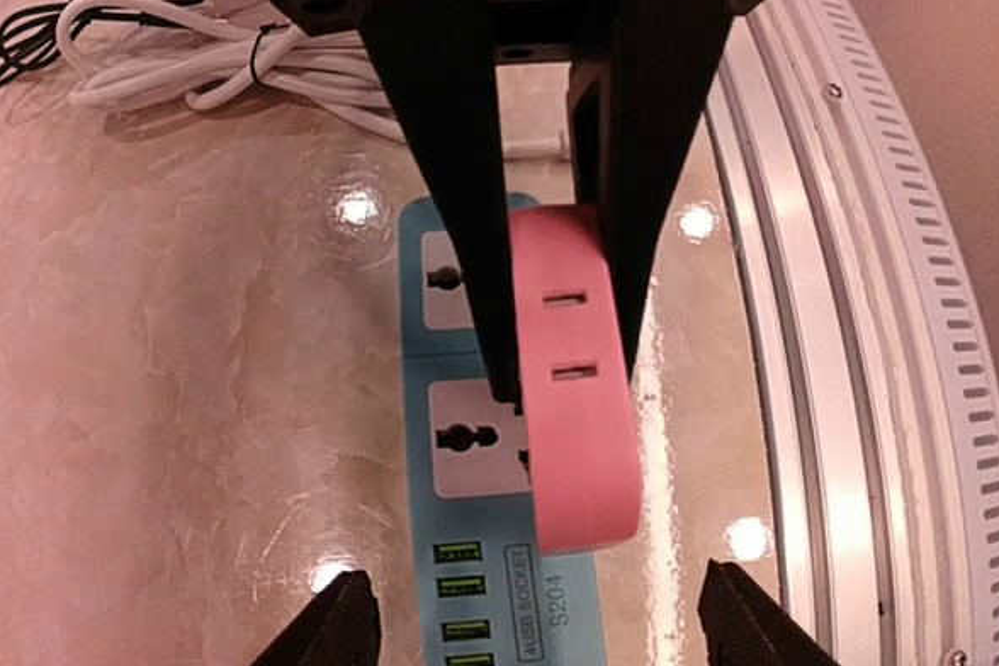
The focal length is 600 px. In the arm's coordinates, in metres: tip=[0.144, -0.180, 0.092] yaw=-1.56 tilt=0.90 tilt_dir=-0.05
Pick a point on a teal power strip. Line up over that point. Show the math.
Teal power strip: pixel (507, 614)
Going straight down, the gripper lands at: (519, 586)
Gap right in the picture ~ -0.003 m
Gap up in the picture ~ -0.008 m
Picture right, in the arm's axes = (cos(yaw), sin(yaw)) = (cos(-1.56), sin(-1.56)) = (0.011, -1.000)
Picture up, in the arm's axes = (-sin(yaw), cos(yaw)) = (1.000, 0.011)
Move = gap right * picture right + gap up * picture up = -0.003 * (0.011, -1.000) + (-0.008) * (1.000, 0.011) = (-0.008, 0.003) m
Target = tip + move = (0.144, -0.180) + (-0.008, 0.003) = (0.136, -0.177) m
Distance to move = sqrt((-0.008)**2 + 0.003**2) = 0.009 m
Lined up to begin with (within 0.02 m)? 0.009 < 0.02, so yes
